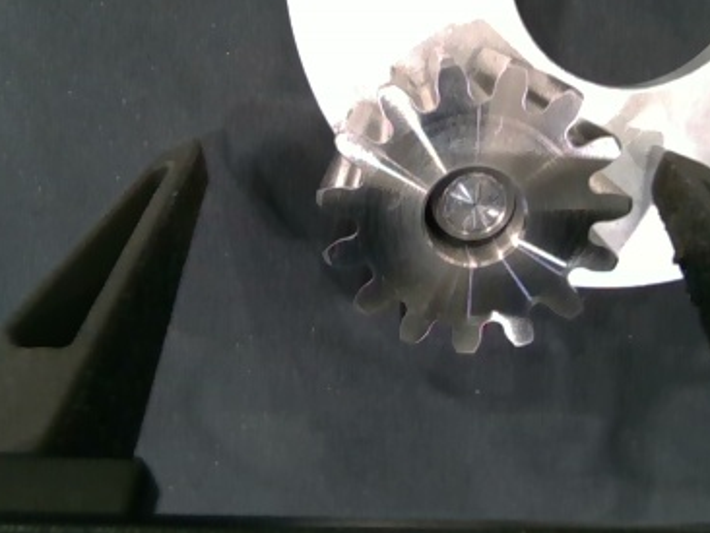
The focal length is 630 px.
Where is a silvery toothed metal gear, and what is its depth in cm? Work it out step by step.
Position in the image: (470, 157)
Edges: (398, 307), (555, 86)
Size in pixels = √((555 − 398)² + (307 − 86)²) = 271 px
True size ≈ 4.5 cm
Distance from the camera = focal length × true size / size in pixels = 630 × 4.5 / 271 = 10.5 cm
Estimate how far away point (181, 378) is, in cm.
15.4
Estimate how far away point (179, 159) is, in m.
0.118
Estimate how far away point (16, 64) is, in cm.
13.3
